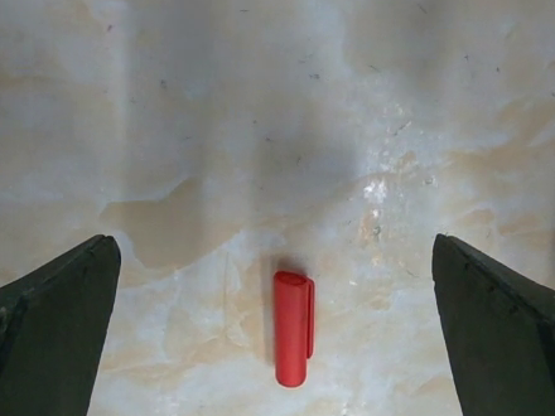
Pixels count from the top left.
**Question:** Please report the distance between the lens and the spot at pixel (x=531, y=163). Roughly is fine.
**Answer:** about 19 cm

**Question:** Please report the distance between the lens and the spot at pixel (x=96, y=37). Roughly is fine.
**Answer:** about 15 cm

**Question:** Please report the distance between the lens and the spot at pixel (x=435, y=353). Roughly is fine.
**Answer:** about 21 cm

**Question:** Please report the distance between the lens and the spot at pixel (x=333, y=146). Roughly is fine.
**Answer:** about 17 cm

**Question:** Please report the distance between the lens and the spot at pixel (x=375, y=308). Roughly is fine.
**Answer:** about 20 cm

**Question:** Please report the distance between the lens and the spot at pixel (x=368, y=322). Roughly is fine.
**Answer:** about 20 cm

